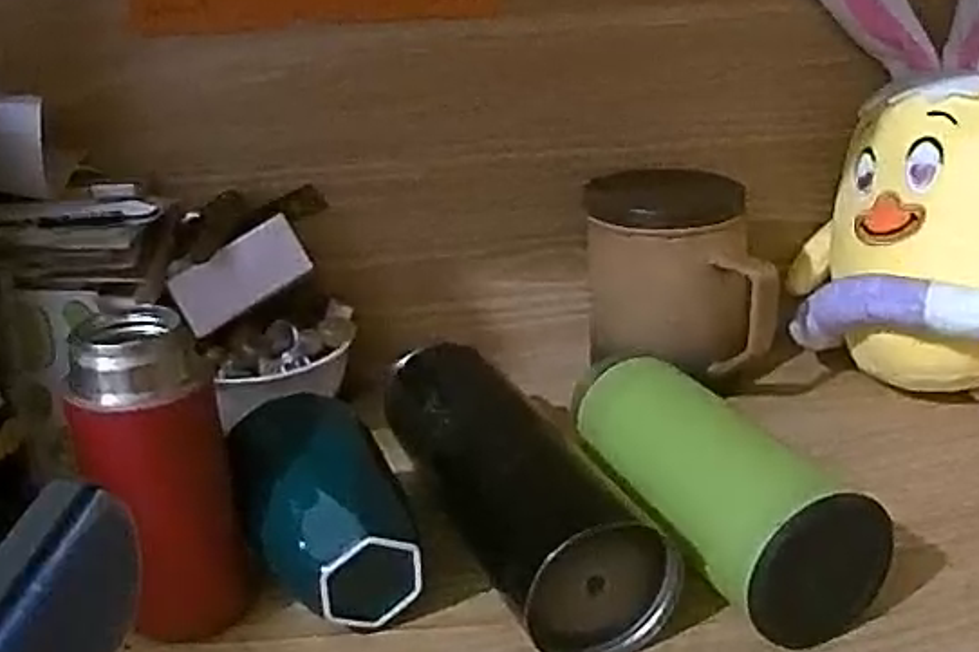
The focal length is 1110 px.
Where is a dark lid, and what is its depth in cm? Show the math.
Position in the image: (665, 201)
Edge pixels: (582, 199), (745, 199)
Span in pixels = 745 − 582 = 163 px
Actual span ≈ 8.9 cm
Depth = focal length × actual span ÷ span in pixels = 1110 × 8.9 ÷ 163 = 60.6 cm
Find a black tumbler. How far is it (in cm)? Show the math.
Position in the image: (531, 506)
Edge pixels: (467, 542), (586, 461)
Span in pixels = √((586 − 467)² + (542 − 461)²) = 144 px
Actual span ≈ 5.7 cm
Depth = focal length × actual span ÷ span in pixels = 1110 × 5.7 ÷ 144 = 43.9 cm
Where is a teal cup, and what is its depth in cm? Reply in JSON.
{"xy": [333, 510], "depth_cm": 40.8}
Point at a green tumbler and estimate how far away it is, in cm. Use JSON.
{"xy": [730, 479], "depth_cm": 42.1}
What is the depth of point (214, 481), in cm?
39.8
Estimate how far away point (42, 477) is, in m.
0.468
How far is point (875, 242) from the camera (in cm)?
59.3
